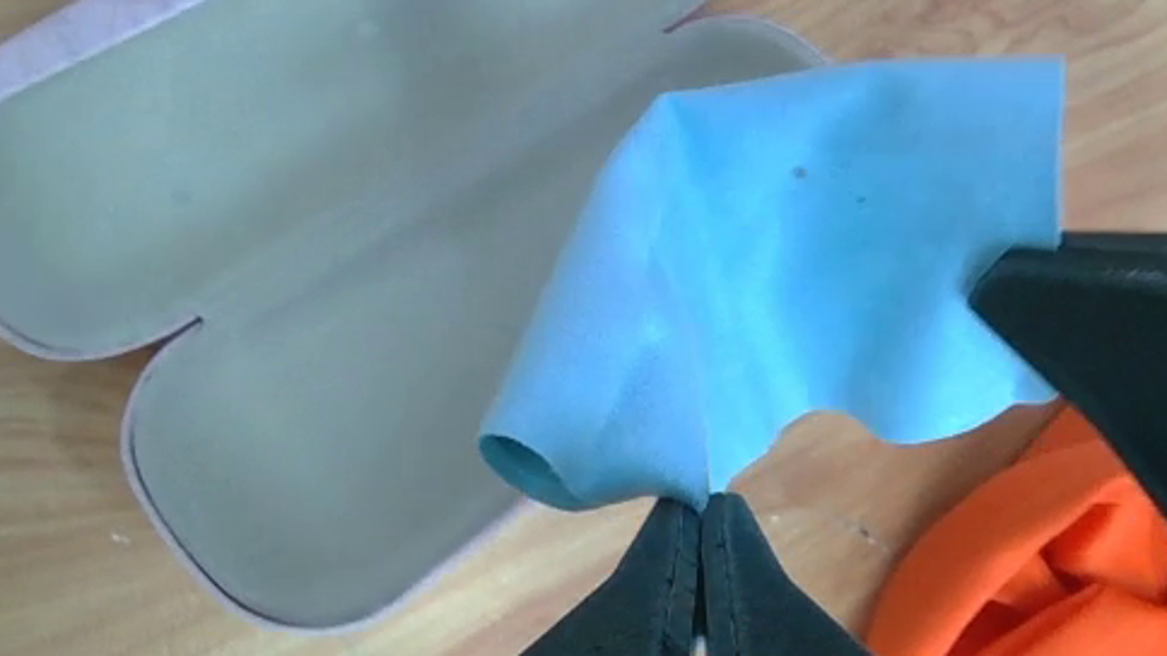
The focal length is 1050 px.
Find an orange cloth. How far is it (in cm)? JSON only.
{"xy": [1050, 592], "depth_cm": 32.3}
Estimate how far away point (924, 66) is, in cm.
15.7
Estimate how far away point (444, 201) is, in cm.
21.1
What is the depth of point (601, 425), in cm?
13.5
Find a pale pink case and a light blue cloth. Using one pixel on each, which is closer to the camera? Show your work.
Pale pink case: pixel (254, 167), depth ≈ 18.8 cm
Light blue cloth: pixel (808, 203), depth ≈ 15.7 cm
Compare the depths: 15.7 < 18.8
Answer: light blue cloth
